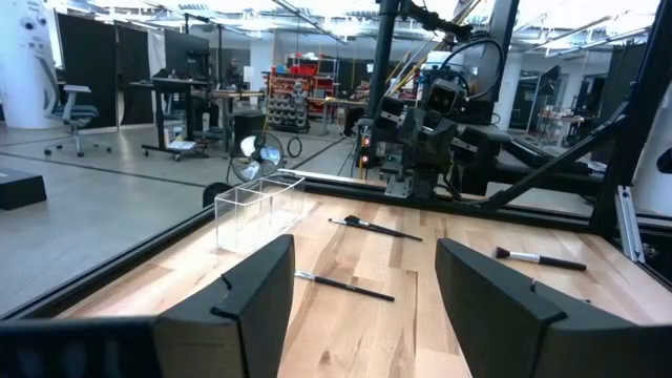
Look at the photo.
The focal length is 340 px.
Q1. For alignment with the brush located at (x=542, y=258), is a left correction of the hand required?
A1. No.

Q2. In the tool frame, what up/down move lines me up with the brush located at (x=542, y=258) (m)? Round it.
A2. down by 0.16

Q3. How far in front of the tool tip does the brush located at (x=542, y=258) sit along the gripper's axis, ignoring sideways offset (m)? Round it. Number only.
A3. 0.27

